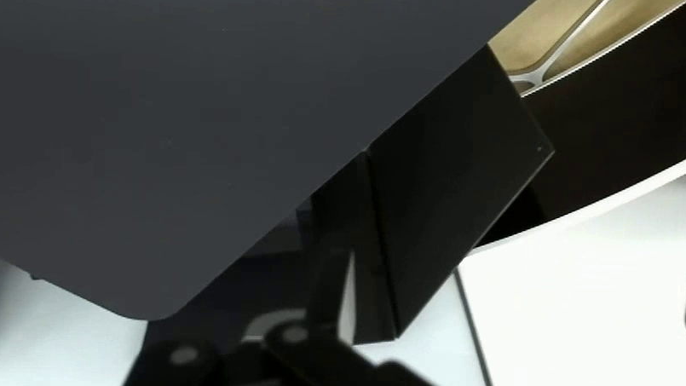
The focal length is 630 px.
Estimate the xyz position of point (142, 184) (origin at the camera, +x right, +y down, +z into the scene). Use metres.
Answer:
(-0.219, -0.009, 0.718)

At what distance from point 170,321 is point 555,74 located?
100.9 centimetres

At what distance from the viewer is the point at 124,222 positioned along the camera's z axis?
74.9 centimetres

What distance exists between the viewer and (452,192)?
42.85 inches

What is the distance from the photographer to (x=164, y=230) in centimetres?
76.0

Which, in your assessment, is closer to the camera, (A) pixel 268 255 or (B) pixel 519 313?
(B) pixel 519 313

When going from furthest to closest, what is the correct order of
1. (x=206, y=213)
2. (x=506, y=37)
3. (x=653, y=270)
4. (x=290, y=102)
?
(x=506, y=37), (x=653, y=270), (x=206, y=213), (x=290, y=102)

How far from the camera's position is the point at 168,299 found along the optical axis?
32.65 inches

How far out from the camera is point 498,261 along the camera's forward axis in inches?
48.23

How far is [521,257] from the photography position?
4.024ft

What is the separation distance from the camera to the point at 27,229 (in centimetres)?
74.8

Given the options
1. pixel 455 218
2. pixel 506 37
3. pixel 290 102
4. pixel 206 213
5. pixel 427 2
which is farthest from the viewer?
pixel 506 37

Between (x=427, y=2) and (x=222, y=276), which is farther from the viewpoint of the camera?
(x=222, y=276)

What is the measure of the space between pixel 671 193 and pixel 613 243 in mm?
228

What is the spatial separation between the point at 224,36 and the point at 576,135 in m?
0.857

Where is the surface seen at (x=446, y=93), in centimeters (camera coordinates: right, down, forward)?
(20.1, -19.3, 120.0)

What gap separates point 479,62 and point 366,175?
1.245ft

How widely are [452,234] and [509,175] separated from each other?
0.159 metres

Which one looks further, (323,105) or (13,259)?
(13,259)

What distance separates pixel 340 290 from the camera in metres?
0.133

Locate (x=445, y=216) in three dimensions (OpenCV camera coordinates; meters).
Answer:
(0.182, 0.042, 1.092)

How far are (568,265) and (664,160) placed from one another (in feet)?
0.901

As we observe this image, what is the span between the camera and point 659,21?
1.316 metres
